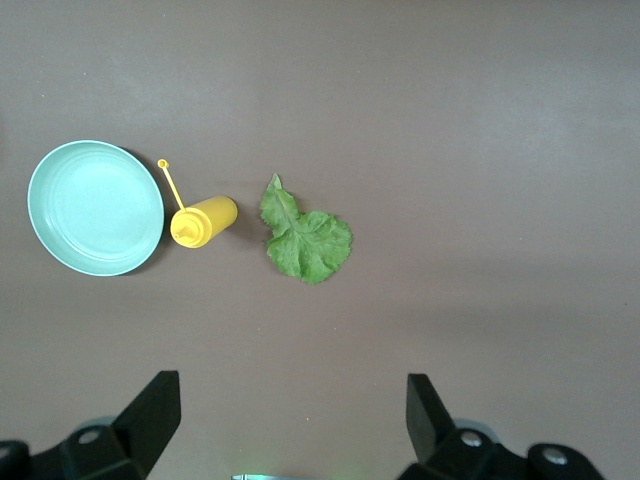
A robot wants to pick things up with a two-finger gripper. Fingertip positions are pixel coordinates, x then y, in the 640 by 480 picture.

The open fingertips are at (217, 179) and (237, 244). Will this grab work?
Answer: No

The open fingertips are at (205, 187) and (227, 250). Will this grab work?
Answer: No

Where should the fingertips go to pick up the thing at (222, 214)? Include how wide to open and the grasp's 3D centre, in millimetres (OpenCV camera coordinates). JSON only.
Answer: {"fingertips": [[169, 243], [214, 195]], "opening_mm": 81, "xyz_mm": [-155, -26, 456]}

